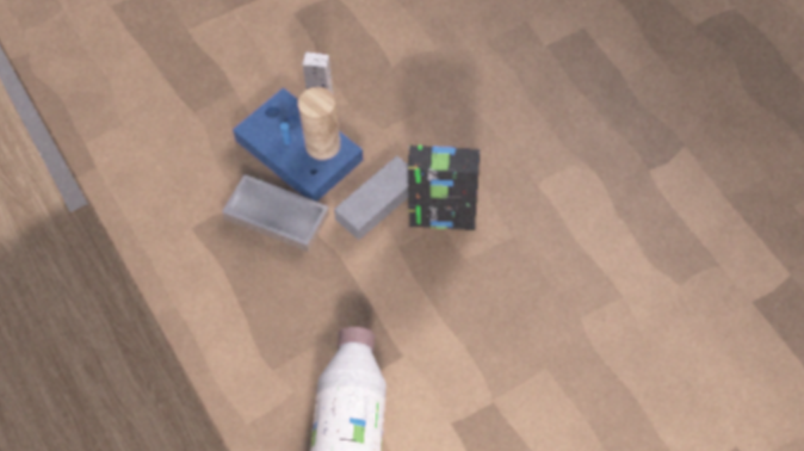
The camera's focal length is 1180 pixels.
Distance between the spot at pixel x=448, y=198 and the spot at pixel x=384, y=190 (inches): 2.8
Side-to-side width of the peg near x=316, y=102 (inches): 1.2
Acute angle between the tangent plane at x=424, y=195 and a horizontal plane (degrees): 90
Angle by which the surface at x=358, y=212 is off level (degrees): 1
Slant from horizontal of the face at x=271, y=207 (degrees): 0
